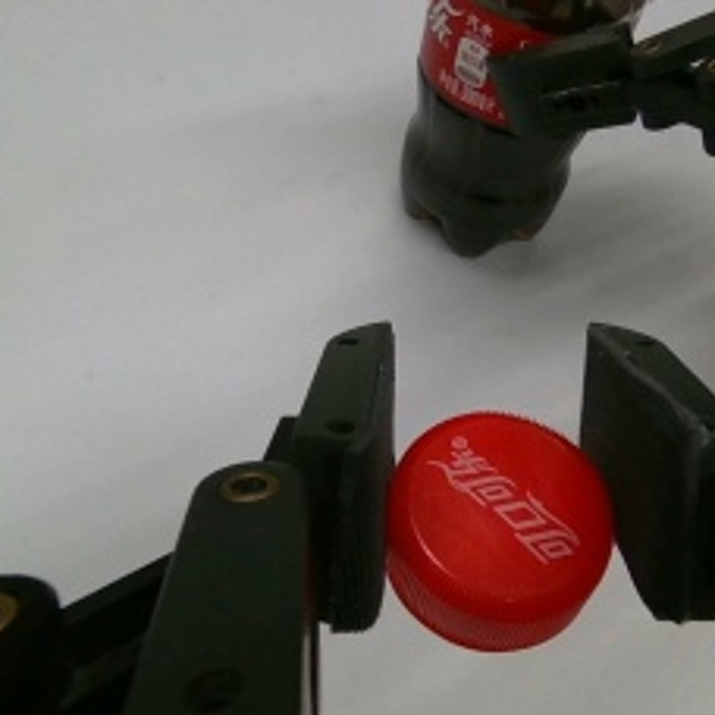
Query: Estimate the distance from the camera to the red bottle cap. I need it in inches.
Result: The camera is 3.1 inches from the red bottle cap.
Query: Can I get the width of the red bottle cap? I need it in inches.
Result: Probably around 1.1 inches.
